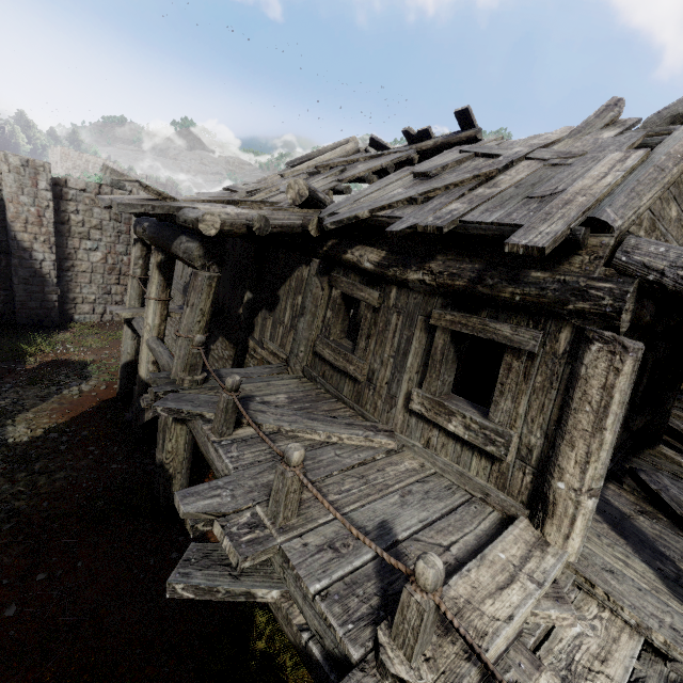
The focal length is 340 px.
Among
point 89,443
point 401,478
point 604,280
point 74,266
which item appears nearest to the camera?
point 604,280

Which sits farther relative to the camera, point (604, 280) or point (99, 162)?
point (99, 162)

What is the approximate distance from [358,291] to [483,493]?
11.1 ft

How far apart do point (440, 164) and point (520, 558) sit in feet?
19.3

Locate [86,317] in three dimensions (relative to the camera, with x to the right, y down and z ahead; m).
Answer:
(-11.67, -1.10, 15.66)

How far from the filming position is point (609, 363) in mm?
3062

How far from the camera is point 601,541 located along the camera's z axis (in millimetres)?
3816

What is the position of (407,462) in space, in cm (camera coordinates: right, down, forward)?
(87, 160, 452)

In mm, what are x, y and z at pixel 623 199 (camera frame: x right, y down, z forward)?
(2798, -1412, 3385)

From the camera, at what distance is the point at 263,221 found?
5.16 meters

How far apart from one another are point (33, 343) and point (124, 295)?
5544 millimetres

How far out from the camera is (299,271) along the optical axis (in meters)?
7.03

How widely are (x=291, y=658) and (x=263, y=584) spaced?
220 centimetres

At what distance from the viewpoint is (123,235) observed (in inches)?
620

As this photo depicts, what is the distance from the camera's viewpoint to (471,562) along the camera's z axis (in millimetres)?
3062

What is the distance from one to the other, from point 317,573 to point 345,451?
1.70 m

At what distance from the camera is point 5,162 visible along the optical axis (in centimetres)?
1192

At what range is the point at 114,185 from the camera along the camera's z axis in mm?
14836

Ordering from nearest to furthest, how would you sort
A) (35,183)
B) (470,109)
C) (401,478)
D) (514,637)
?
(514,637) < (401,478) < (470,109) < (35,183)

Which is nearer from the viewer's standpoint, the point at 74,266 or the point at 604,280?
the point at 604,280

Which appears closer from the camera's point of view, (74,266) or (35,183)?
(35,183)

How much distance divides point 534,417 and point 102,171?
665cm

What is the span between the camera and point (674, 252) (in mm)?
2889
